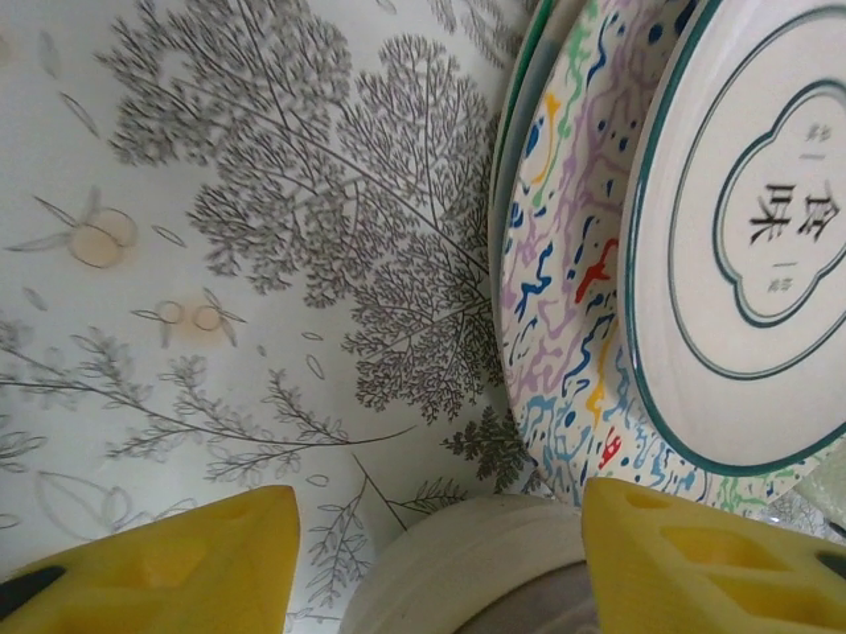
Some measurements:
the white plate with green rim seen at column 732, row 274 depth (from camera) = 19 centimetres
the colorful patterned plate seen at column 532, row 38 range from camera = 14 centimetres
